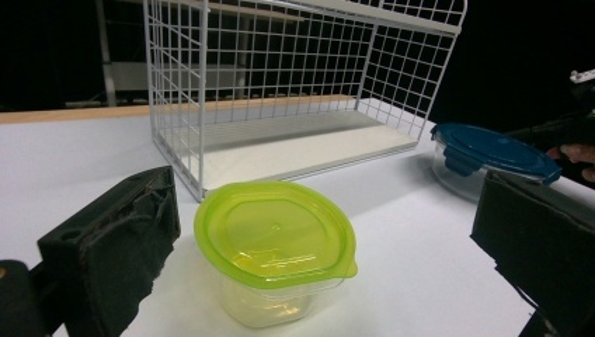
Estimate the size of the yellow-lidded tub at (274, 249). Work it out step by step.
True size ≈ 10.5 cm
Edge pixels: (253, 181), (305, 312)
Apparent size = √((305 − 253)² + (312 − 181)²) = 141 px
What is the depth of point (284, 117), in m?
0.526
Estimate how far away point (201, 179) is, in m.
0.296
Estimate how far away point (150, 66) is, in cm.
36.0
